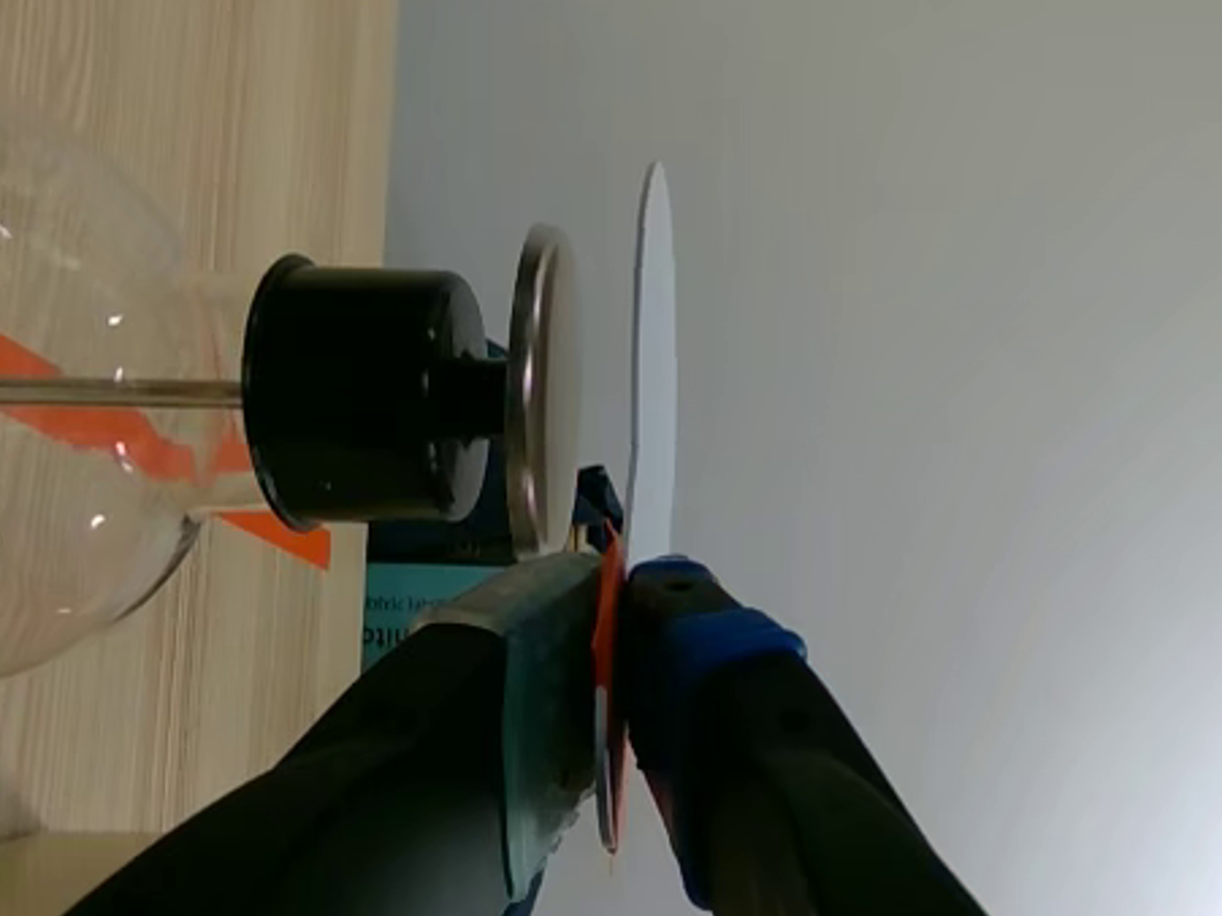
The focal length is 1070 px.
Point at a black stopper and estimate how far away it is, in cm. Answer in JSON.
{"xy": [369, 378], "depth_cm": 13.9}
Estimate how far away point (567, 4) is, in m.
0.885
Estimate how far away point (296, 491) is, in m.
0.146
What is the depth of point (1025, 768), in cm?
135.2
